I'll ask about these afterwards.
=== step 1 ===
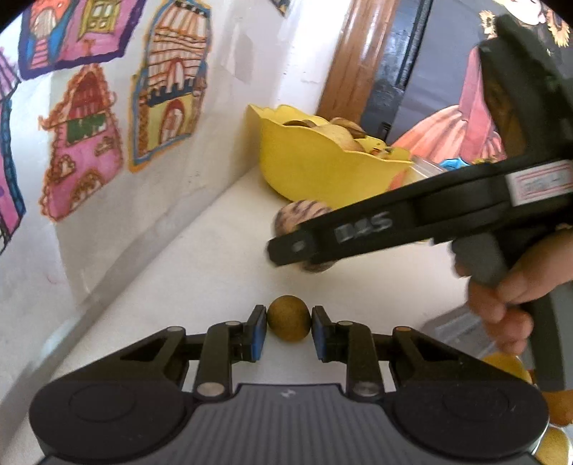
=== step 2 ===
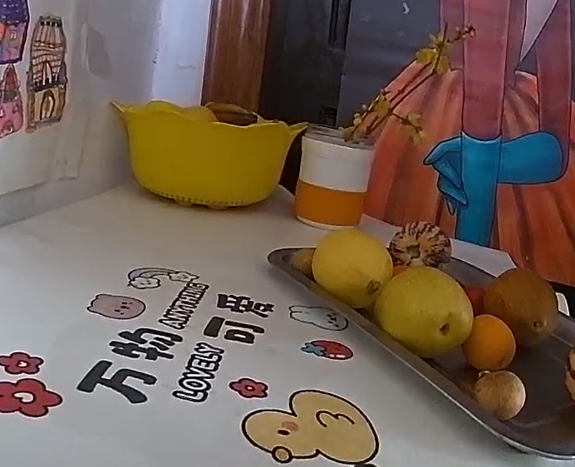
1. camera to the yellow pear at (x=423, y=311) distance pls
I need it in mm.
approx. 342 mm
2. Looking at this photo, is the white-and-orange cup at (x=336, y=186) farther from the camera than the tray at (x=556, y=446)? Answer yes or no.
yes
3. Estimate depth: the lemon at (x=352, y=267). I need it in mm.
approx. 410 mm
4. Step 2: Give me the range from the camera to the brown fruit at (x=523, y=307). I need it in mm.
approx. 399 mm
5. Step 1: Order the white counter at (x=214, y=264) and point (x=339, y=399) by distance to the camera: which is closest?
point (x=339, y=399)
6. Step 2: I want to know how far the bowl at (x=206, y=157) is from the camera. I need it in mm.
approx. 621 mm
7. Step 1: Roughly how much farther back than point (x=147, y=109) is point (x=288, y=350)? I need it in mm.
approx. 49 mm
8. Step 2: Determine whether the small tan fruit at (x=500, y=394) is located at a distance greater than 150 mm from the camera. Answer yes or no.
yes
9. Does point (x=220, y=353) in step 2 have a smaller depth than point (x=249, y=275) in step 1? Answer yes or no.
no
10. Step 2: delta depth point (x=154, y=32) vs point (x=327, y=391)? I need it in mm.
approx. 476 mm
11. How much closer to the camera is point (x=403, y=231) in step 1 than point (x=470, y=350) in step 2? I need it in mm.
274 mm
